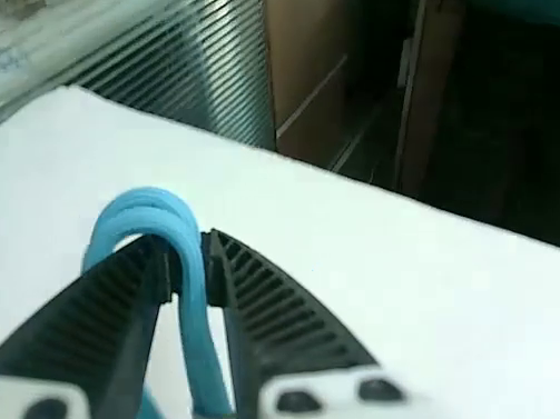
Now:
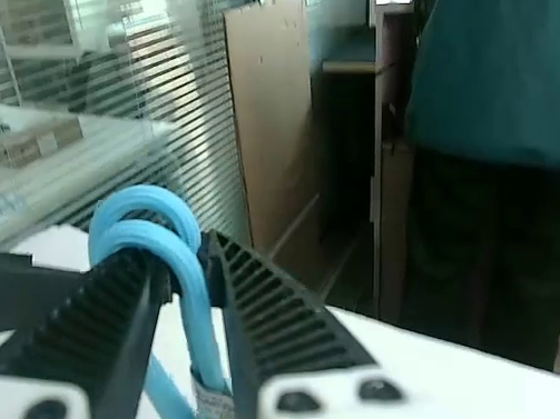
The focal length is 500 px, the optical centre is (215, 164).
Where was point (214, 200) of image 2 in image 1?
[234, 60]
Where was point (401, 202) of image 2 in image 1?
[439, 67]
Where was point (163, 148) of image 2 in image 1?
[180, 0]
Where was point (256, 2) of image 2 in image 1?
out of view
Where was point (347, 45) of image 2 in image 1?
out of view
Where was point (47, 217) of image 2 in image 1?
[55, 76]
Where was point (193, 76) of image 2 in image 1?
out of view
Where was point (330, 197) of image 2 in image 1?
[358, 58]
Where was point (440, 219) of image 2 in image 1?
[482, 87]
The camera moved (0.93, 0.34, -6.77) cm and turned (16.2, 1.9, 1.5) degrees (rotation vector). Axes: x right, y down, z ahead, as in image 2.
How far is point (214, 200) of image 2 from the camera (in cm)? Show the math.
Same point in image 1: (234, 60)
Lens distortion: small
Without the rotation = (234, 60) rotated by (-16.2, -1.9, -1.5) degrees = (216, 203)
Shift in y = 203 - 200 = 3 px, too small to triangulate
Depth by eye ≈ 128.9 cm
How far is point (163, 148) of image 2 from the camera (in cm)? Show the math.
Same point in image 1: (180, 0)
Lens distortion: small
Without the rotation = (180, 0) rotated by (-16.2, -1.9, -1.5) degrees = (163, 148)
Shift in x = 163 - 163 = 0 px, too small to triangulate
Depth by eye ≈ 110.8 cm
